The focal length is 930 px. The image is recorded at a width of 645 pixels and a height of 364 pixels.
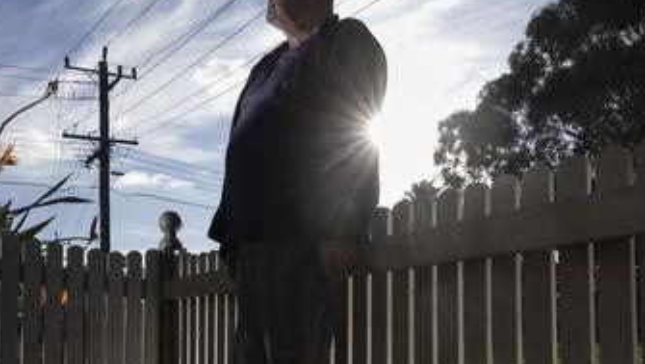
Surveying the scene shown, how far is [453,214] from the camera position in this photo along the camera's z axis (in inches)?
104

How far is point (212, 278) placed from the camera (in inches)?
154

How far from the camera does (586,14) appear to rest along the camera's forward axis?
2364 cm

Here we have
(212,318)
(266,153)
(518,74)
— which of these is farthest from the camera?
(518,74)

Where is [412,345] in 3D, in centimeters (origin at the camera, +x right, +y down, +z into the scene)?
(26, 48, 274)

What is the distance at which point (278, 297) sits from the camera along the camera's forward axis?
2.63 m

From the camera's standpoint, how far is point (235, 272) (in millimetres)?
2850

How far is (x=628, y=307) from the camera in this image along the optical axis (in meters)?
2.18

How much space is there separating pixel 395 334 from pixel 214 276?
1272 mm

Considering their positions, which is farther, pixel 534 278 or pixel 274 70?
pixel 274 70

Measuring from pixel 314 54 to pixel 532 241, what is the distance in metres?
0.81

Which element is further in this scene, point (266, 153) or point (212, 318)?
point (212, 318)

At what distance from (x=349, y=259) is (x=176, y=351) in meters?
1.98

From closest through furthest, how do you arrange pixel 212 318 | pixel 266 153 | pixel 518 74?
pixel 266 153 → pixel 212 318 → pixel 518 74

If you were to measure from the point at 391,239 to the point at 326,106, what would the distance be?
1.46 feet

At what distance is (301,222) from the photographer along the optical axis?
2616mm

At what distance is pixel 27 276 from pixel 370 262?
198cm

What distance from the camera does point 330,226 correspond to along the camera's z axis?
263 cm

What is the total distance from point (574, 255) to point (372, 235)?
2.54 ft

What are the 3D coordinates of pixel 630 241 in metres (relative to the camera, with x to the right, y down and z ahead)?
(0.69, 0.14, 2.17)

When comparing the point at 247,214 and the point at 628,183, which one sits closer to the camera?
the point at 628,183

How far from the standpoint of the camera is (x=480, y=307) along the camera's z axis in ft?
8.28

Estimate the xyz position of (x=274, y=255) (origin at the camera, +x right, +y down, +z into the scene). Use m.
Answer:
(-0.14, 0.21, 2.65)
